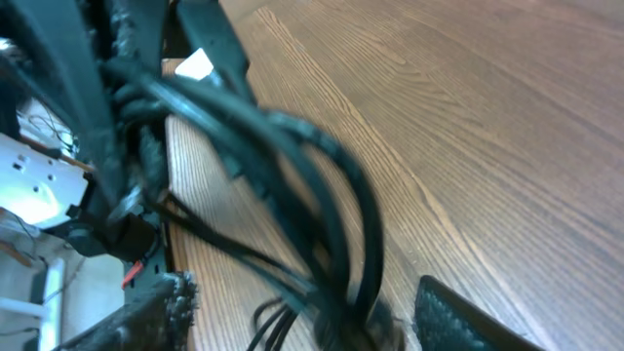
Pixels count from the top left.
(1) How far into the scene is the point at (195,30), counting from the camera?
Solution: It's 13.1 centimetres away.
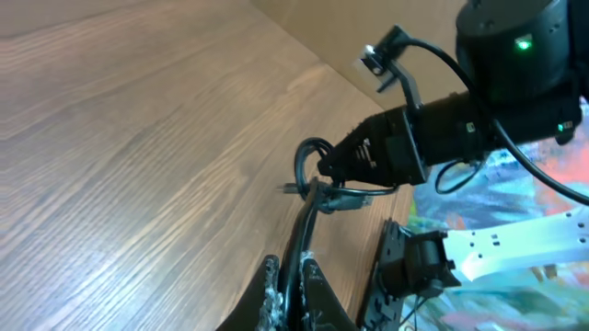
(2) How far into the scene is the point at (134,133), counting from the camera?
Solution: It's 50.0 centimetres away.
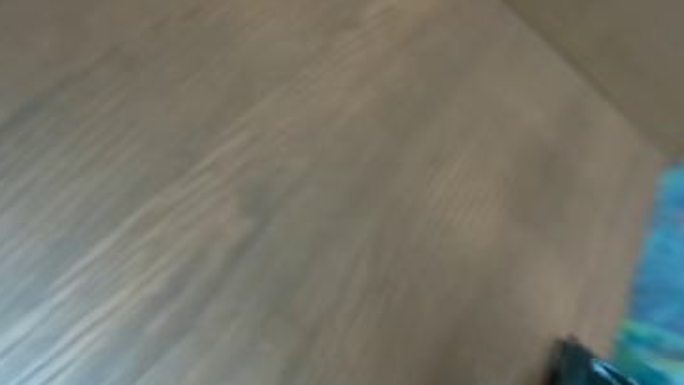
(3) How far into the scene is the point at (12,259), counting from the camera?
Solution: It's 39.6 centimetres away.
